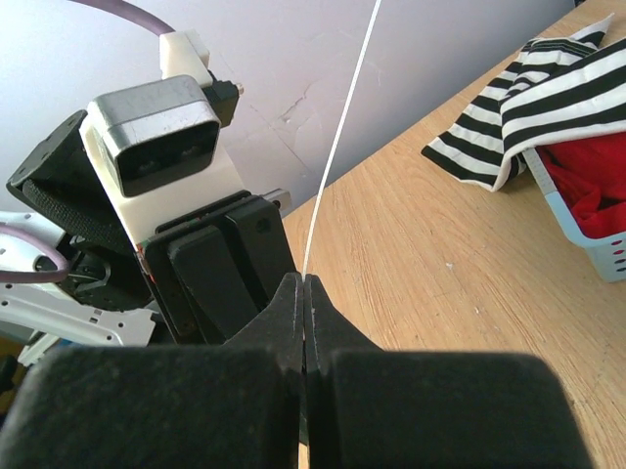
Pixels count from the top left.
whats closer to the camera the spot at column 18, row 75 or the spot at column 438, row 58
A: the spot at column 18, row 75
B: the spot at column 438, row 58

A

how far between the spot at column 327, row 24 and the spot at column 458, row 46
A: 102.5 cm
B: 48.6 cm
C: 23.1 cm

C

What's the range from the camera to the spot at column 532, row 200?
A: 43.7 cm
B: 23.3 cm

A

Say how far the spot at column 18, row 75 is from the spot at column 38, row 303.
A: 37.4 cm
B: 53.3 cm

A

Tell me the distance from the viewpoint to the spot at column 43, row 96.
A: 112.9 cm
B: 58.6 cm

B

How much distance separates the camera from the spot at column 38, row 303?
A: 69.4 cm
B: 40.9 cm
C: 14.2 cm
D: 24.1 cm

B

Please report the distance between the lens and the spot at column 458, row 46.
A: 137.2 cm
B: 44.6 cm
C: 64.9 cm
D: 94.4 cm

C

